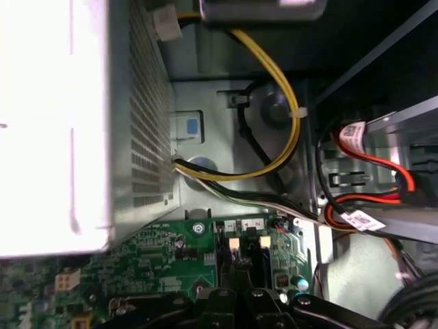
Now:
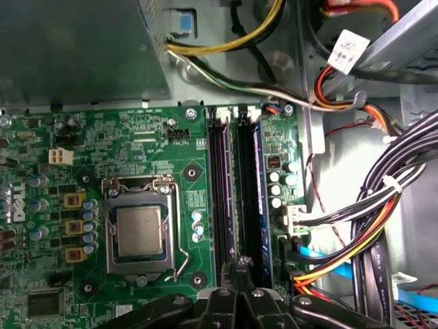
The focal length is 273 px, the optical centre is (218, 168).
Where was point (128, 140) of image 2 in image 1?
[135, 257]
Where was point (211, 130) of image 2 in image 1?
[219, 245]
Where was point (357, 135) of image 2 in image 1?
[365, 237]
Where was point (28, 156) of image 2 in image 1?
[34, 275]
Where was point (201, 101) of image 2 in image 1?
[208, 210]
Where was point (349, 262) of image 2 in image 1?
out of view
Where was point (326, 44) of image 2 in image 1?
[335, 149]
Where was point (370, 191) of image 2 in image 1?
out of view
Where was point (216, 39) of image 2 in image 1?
[223, 142]
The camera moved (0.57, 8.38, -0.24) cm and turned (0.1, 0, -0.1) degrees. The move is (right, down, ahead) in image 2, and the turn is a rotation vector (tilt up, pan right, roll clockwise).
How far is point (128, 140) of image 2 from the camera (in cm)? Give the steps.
In image 1: (135, 257)
Lens distortion: small
Without the rotation = (135, 257) rotated by (-0.1, 0, 0.1) degrees = (135, 257)
Parallax in y = 257 − 140 = 117 px
Pixels from centre = 257 − 168 = 89 px
Depth = (focal length × move down − pixels from centre × move ahead) / parallax = (273 × 8.38 − 89 × (-0.24)) / 117 = (2287.74 − (-21.36)) / 117 = 2309.1 / 117 = 19.7 cm
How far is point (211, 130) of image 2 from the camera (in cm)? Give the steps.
In image 1: (219, 245)
Lens distortion: small
Without the rotation = (219, 245) rotated by (-0.1, 0, 0.1) degrees = (219, 246)
Parallax in y = 246 − 130 = 116 px
Pixels from centre = 246 − 168 = 78 px
Depth = (focal length × move down − pixels from centre × move ahead) / parallax = (273 × 8.38 − 78 × (-0.24)) / 116 = (2287.74 − (-18.72)) / 116 = 2306.46 / 116 = 19.9 cm
